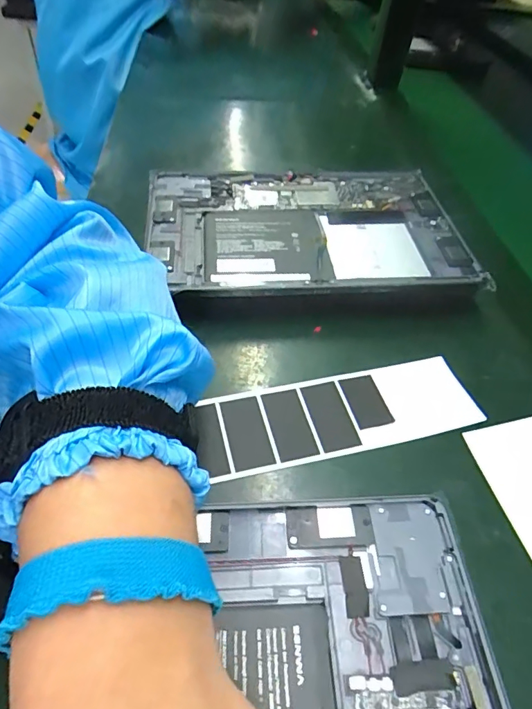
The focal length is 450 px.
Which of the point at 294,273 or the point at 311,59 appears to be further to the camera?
the point at 311,59

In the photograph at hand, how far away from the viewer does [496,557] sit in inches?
9.25

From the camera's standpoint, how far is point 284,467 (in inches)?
10.40

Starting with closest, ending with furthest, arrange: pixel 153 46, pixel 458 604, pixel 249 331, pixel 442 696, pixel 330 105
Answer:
1. pixel 442 696
2. pixel 458 604
3. pixel 249 331
4. pixel 330 105
5. pixel 153 46

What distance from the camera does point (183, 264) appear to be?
34.1 centimetres

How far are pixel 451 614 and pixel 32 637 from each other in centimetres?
16.2

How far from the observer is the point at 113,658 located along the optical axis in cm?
11.7

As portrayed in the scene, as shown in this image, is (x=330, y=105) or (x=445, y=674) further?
(x=330, y=105)

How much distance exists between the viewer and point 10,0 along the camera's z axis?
4.668 ft

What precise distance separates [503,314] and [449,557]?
0.674 feet

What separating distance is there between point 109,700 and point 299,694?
3.58 inches

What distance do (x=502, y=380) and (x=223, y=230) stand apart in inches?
9.31

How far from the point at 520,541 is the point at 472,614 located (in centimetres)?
7.0

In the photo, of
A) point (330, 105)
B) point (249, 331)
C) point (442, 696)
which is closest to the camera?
point (442, 696)

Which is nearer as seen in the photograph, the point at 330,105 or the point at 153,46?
the point at 330,105

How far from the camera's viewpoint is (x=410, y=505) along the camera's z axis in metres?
0.221

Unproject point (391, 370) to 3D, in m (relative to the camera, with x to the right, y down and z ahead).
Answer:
(0.087, 0.011, 0.315)

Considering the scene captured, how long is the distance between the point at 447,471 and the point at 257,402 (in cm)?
12.0

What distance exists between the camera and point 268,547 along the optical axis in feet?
0.689

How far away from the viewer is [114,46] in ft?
2.435

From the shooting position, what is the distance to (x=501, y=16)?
3.747 ft

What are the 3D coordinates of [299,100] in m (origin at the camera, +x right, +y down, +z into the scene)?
(0.060, -0.456, 0.816)

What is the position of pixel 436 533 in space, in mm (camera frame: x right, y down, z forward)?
(80, 84, 213)
